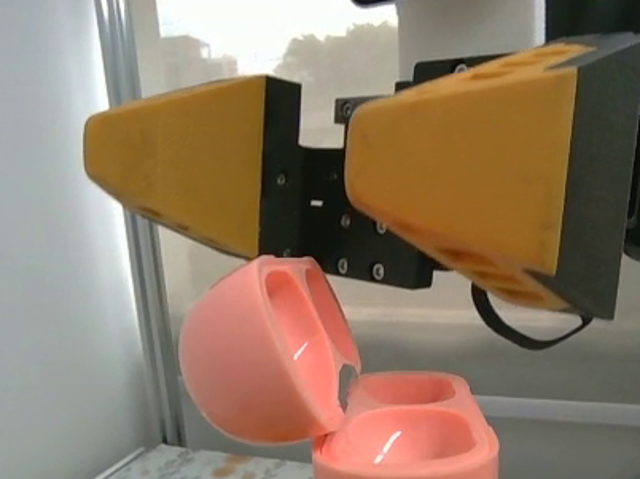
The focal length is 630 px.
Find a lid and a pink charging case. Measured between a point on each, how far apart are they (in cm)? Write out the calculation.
Lid: pixel (269, 358), depth: about 7.0 cm
Pink charging case: pixel (405, 446), depth: about 7.1 cm
Offset in the image plane: about 1.8 cm
Depth offset = 7.1 - 7.0 = 0.1 cm
Total distance = sqrt(offset in the image plane^2 + depth offset^2) = sqrt(1.8^2 + 0.1^2) = 1.8 cm
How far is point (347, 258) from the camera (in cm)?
20.7
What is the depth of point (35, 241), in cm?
73.5
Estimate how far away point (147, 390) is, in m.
0.905
